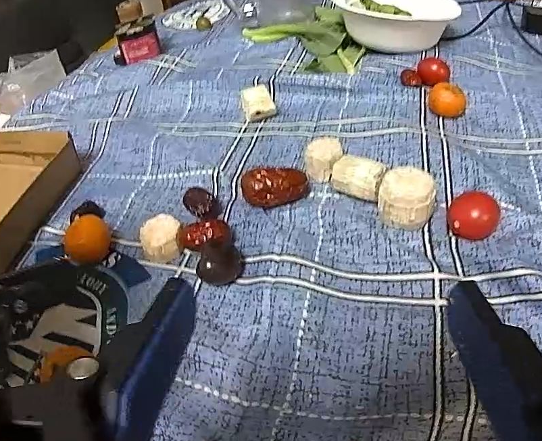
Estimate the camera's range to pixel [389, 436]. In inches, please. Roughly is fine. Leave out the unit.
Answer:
6
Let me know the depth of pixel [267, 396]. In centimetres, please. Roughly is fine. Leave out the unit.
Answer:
19
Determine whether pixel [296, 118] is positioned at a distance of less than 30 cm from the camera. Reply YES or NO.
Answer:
NO
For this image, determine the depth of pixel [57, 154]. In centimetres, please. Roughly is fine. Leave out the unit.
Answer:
32
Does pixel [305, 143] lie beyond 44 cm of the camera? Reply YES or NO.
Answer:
NO
